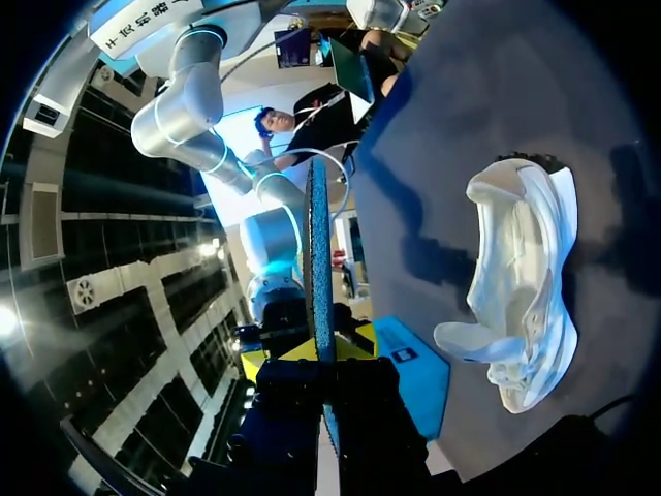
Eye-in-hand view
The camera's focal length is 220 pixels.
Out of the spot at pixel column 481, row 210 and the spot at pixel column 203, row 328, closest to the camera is the spot at pixel column 481, row 210.
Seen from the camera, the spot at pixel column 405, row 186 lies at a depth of 48 centimeters.
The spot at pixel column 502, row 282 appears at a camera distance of 17 centimeters.
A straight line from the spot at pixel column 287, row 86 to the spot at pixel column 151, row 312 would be 443 centimeters long.
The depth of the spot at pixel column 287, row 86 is 184 centimeters.
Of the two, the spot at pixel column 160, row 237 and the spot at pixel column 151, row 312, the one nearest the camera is the spot at pixel column 151, row 312.
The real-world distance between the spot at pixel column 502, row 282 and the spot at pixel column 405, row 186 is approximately 36 centimeters.
